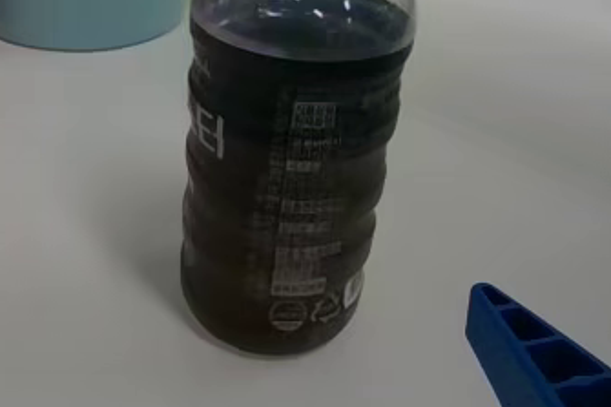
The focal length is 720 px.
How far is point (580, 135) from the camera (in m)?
0.393
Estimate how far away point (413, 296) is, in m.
0.282
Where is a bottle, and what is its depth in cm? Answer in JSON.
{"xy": [301, 39], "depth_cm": 19.6}
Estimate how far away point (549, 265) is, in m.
0.301
